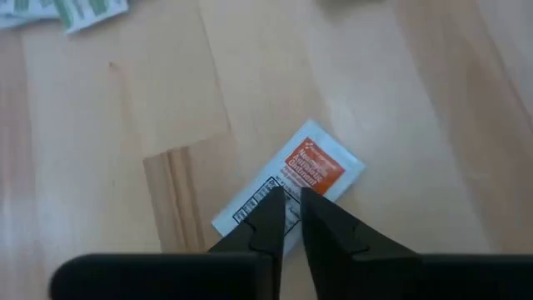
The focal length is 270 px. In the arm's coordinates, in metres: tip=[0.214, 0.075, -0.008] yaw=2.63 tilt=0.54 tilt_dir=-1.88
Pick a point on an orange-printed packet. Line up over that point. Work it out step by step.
Orange-printed packet: at (313, 163)
Where the gripper would land: (293, 195)
Gap right in the image ≈ 0.009 m
Gap up in the image ≈ 0.014 m
Image right, in the arm's axes = (cos(yaw), sin(yaw)) = (cos(2.63), sin(2.63)) = (-0.872, 0.490)
Image up, in the arm's axes = (-sin(yaw), cos(yaw)) = (-0.490, -0.872)
Move = gap right × image right + gap up × image up = 0.009 × (-0.872, 0.490) + 0.014 × (-0.490, -0.872) = (-0.015, -0.008) m
New position = tip + move = (0.214, 0.075) + (-0.015, -0.008) = (0.199, 0.067) m
Length of the move = √((-0.015)² + (-0.008)²) = 0.017 m
Lined up already (within 0.02 m)? 0.017 < 0.02, so yes
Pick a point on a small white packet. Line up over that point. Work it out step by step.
Small white packet: at (82, 12)
Where the gripper would land: (293, 195)
Gap right in the image ≈ -0.109 m
Gap up in the image ≈ 0.094 m
Image right, in the arm's axes = (cos(yaw), sin(yaw)) = (cos(2.63), sin(2.63)) = (-0.872, 0.490)
Image up, in the arm's axes = (-sin(yaw), cos(yaw)) = (-0.490, -0.872)
Move = gap right × image right + gap up × image up = -0.109 × (-0.872, 0.490) + 0.094 × (-0.490, -0.872) = (0.049, -0.135) m
New position = tip + move = (0.214, 0.075) + (0.049, -0.135) = (0.263, -0.060) m
Length of the move = √(0.049² + (-0.135)²) = 0.144 m
Lined up already (within 0.02 m)? 0.144 ≥ 0.02, so no
